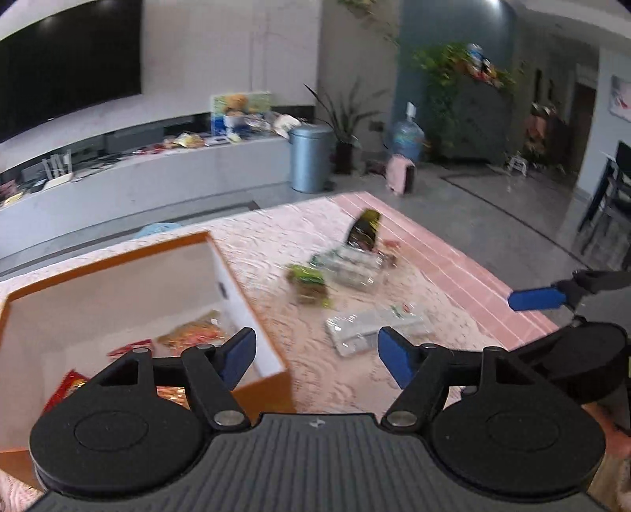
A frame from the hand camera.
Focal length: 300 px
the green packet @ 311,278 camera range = 39 cm.
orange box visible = Yes.
